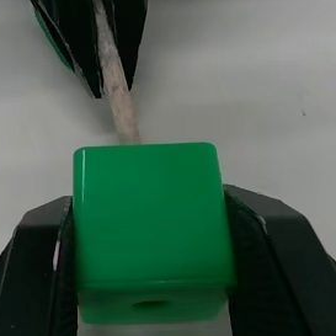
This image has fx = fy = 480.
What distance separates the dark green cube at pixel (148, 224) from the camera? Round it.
Maybe 8 cm.
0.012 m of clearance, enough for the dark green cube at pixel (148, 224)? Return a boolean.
false
